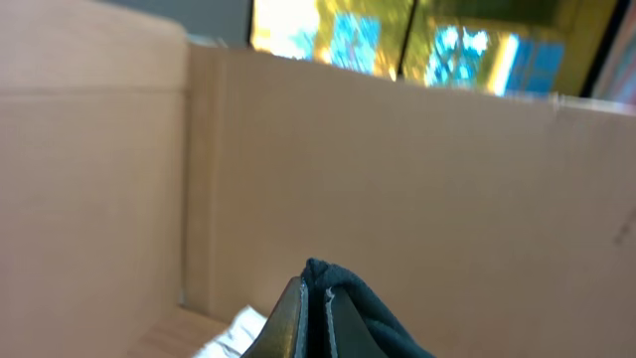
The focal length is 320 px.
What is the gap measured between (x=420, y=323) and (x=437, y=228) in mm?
265

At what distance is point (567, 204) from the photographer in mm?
603

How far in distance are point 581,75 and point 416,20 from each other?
48.33 inches

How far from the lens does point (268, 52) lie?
0.671m

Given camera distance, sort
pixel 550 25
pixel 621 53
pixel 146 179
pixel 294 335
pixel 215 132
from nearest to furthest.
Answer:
pixel 294 335, pixel 146 179, pixel 215 132, pixel 621 53, pixel 550 25

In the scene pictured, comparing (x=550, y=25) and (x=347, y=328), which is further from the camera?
(x=550, y=25)

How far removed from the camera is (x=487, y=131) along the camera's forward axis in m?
0.598

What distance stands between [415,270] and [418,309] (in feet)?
0.361

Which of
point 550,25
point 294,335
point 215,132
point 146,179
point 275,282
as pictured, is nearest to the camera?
point 294,335

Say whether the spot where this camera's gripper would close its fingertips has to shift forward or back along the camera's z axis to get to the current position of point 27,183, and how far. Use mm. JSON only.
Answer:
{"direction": "forward", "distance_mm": 386}

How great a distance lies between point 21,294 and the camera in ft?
1.694

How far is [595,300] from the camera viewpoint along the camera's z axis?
0.652 metres

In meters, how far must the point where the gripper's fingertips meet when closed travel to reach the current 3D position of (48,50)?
0.581

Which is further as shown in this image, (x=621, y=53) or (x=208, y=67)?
(x=621, y=53)

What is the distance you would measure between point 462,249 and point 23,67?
814 millimetres

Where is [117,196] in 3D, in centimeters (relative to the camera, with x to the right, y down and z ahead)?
(-40.6, 3.3, 64.6)

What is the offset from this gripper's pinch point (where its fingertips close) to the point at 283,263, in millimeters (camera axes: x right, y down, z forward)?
(-91, 181, 740)

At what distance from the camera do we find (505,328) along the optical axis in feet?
2.385

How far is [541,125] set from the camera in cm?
57.1

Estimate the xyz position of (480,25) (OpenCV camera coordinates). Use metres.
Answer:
(1.180, -1.130, 2.340)

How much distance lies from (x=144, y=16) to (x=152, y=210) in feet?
1.354

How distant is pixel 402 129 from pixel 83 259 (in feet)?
2.179

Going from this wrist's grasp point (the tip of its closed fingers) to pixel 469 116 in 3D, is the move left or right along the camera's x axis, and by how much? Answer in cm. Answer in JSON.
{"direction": "right", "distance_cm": 28.1}

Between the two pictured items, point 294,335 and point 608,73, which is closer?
point 294,335

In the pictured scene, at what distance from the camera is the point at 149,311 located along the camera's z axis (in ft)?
2.774

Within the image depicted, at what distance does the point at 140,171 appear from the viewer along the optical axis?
27.09 inches

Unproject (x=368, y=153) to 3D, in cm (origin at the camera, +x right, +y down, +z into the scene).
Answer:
(10.2, -5.5, 67.7)
